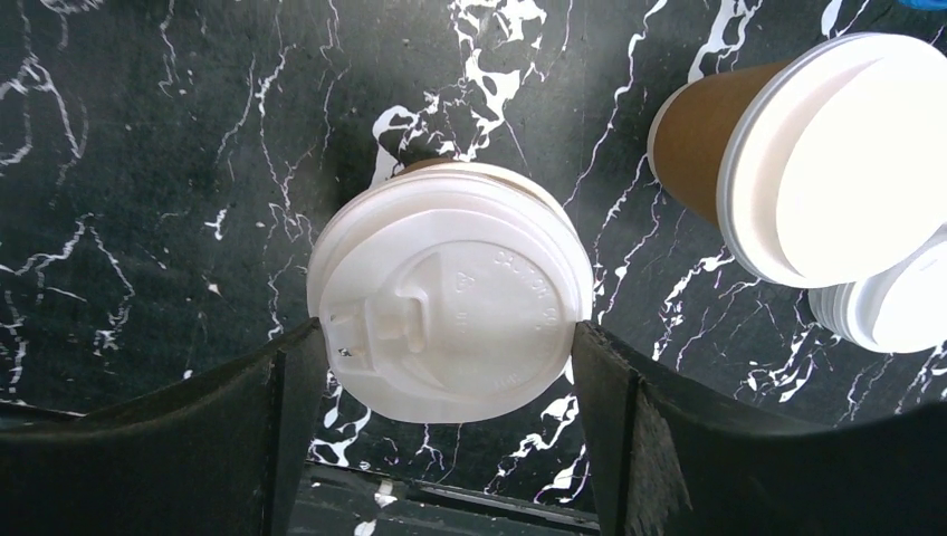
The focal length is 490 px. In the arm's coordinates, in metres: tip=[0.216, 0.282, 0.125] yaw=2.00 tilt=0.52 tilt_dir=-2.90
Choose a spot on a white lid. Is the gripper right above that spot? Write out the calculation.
White lid: at (448, 285)
Spot straight below the gripper: (448, 330)
Gap right in the image ≈ 0.000 m
Gap up in the image ≈ 0.017 m
Image right, in the arm's axes = (cos(yaw), sin(yaw)) = (cos(2.00), sin(2.00)) = (-0.416, 0.909)
Image up, in the arm's axes = (-sin(yaw), cos(yaw)) = (-0.909, -0.416)
Move = gap right × image right + gap up × image up = 0.000 × (-0.416, 0.909) + 0.017 × (-0.909, -0.416) = (-0.015, -0.007) m
Goal = tip + move = (0.216, 0.282) + (-0.015, -0.007) = (0.201, 0.275) m
Length of the move = √((-0.015)² + (-0.007)²) = 0.017 m
Lined up (within 0.02 m)? 0.017 < 0.02, so yes
